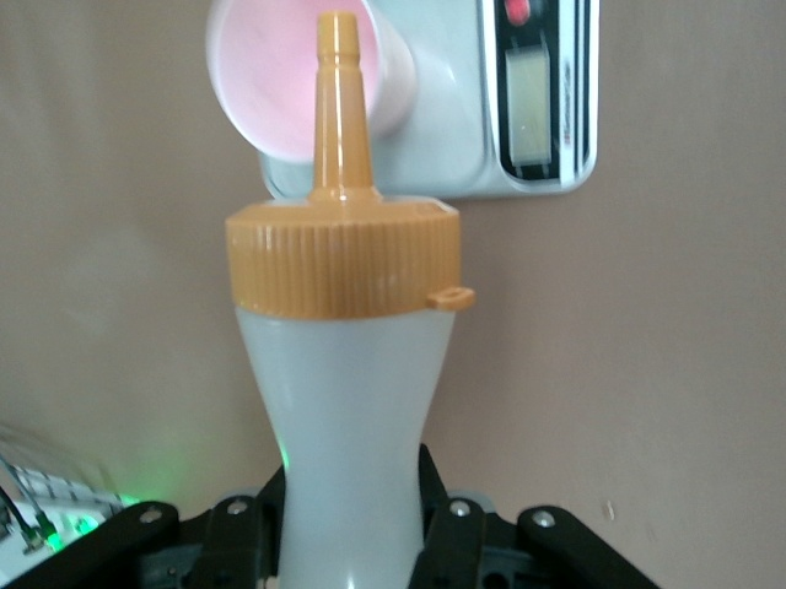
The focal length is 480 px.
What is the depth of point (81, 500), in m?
0.573
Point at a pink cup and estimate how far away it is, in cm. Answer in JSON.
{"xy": [260, 39], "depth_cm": 19.2}
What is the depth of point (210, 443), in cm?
46.6
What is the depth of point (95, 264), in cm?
43.6
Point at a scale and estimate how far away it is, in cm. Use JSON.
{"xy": [500, 123], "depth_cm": 26.4}
